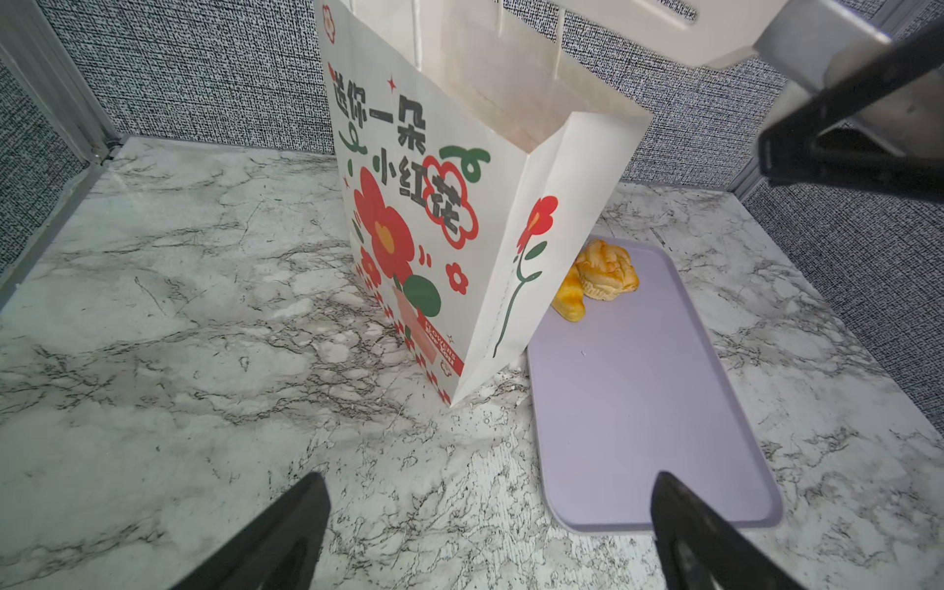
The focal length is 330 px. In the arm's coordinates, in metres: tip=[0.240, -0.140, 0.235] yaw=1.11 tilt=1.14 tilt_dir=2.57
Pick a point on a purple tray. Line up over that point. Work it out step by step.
Purple tray: at (638, 408)
Going straight down, the gripper lands at: (422, 548)
Offset right in the picture ≈ 0.235 m
Offset up in the picture ≈ 0.125 m
Picture right, in the arm's axes = (cos(yaw), sin(yaw)) = (cos(1.11), sin(1.11)) = (0.445, 0.896)
Picture up, in the arm's axes = (-sin(yaw), cos(yaw)) = (-0.896, 0.445)
Move = offset right · picture right + offset up · picture up = 0.235 · (0.445, 0.896) + 0.125 · (-0.896, 0.445) = (-0.007, 0.266) m
New position = tip + move = (0.240, -0.140) + (-0.007, 0.266) = (0.233, 0.126) m
Distance to move = √((-0.007)² + 0.266²) = 0.266 m
Lined up to begin with (within 0.02 m)? 0.266 ≥ 0.02, so no
